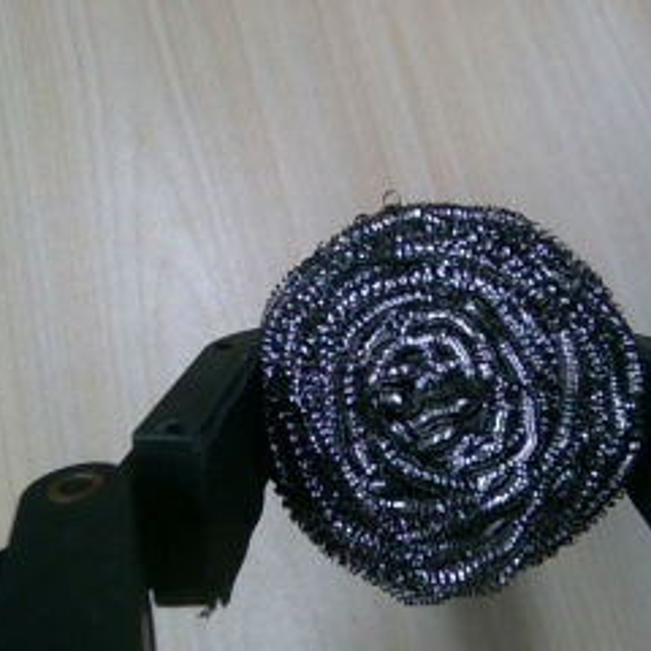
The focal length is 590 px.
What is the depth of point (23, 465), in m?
0.161
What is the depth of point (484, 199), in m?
0.162
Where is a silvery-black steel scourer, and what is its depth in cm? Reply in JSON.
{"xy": [454, 378], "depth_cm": 7.2}
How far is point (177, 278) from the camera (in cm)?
16.7
